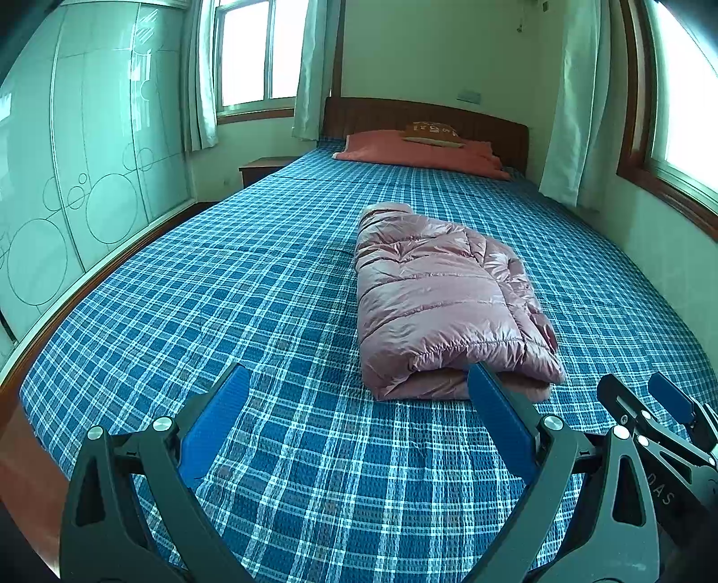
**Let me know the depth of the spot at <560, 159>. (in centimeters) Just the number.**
76.3

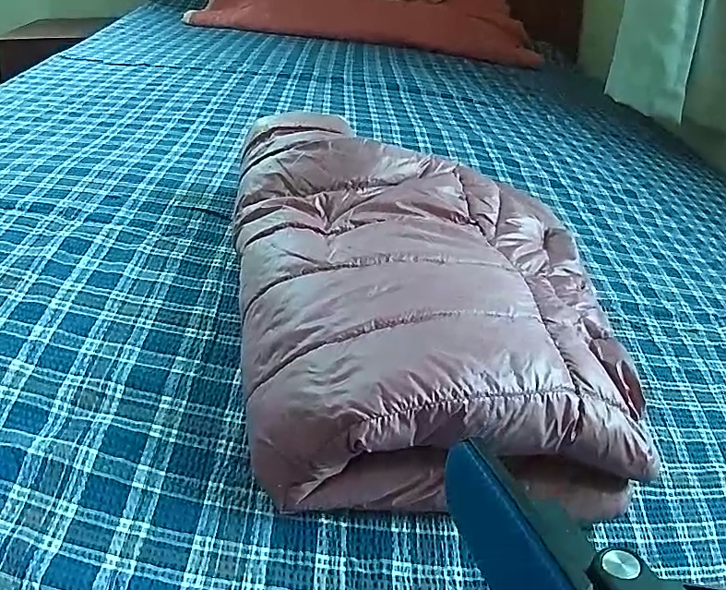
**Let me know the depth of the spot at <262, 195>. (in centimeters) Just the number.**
40.2

